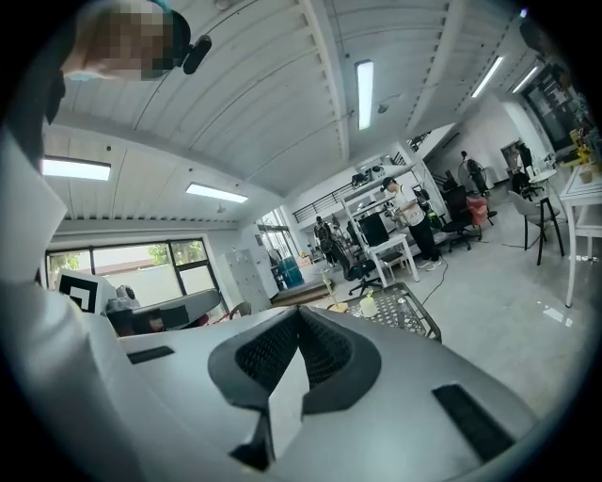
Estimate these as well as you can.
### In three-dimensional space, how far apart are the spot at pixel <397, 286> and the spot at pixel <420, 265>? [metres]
1.95 m

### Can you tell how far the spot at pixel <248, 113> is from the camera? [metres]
1.33 m

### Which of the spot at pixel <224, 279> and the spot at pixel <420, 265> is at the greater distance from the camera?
the spot at pixel <224, 279>

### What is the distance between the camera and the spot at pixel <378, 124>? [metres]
2.30 m

